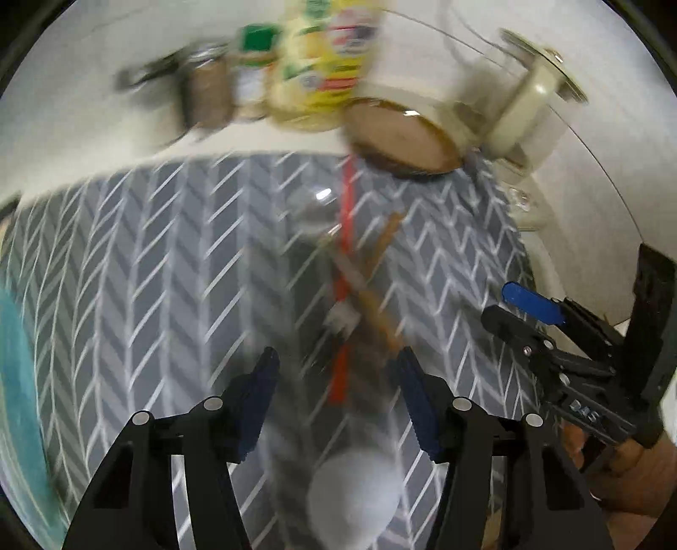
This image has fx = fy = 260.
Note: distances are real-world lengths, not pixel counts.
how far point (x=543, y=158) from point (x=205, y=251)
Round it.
0.46 m
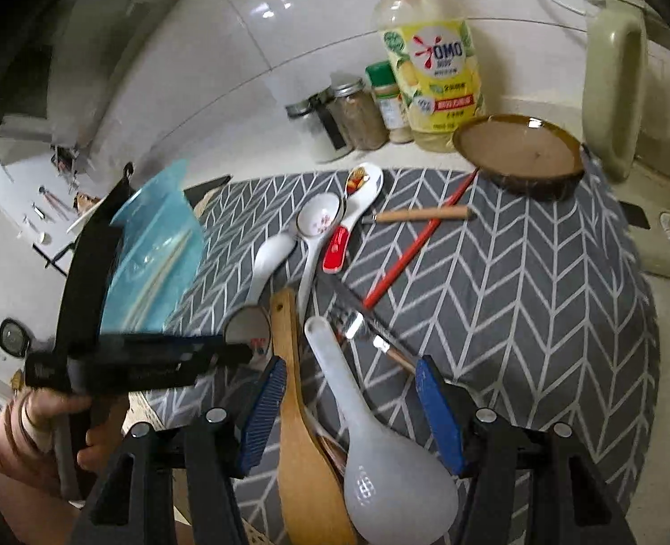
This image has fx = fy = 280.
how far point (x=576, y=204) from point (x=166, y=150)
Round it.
0.94 m
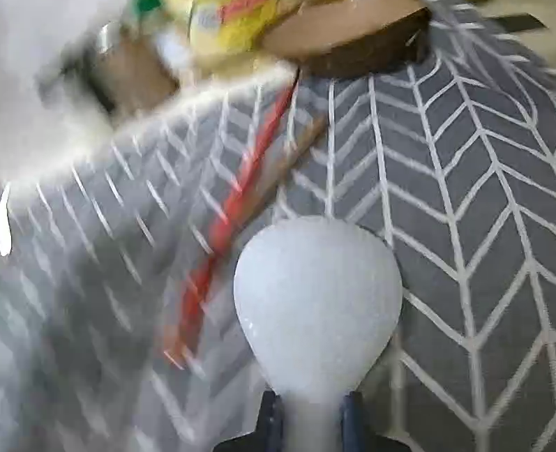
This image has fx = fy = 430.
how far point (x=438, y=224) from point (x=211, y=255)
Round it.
0.11 m
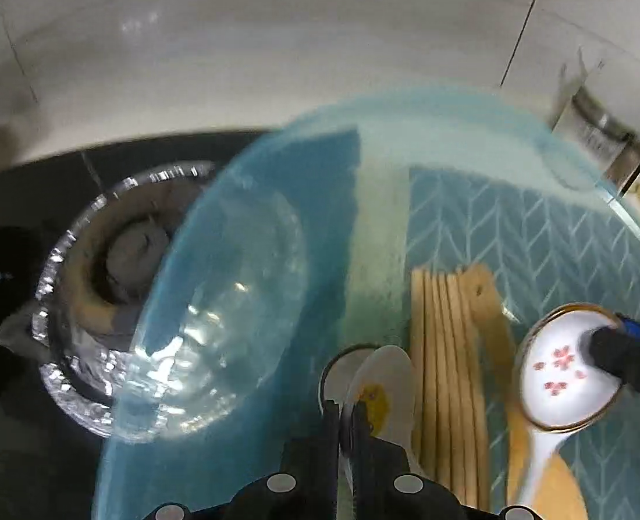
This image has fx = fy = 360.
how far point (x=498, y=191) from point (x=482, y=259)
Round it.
0.09 m
